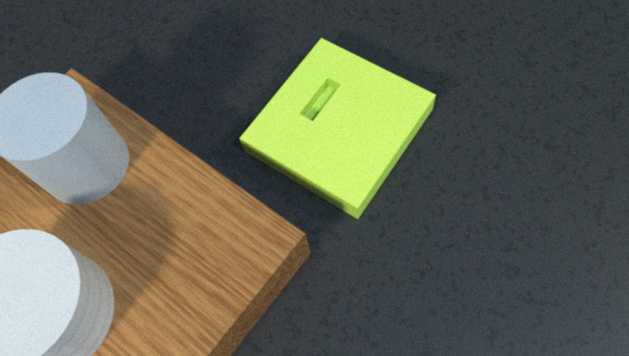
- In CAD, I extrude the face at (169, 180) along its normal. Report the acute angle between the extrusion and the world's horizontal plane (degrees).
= 90
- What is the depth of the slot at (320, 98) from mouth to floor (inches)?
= 0.3
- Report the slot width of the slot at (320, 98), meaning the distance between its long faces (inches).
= 0.3
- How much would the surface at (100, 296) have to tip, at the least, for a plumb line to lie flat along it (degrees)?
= 0
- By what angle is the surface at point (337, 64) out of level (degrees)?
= 0
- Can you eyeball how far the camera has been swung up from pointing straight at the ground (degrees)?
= 25
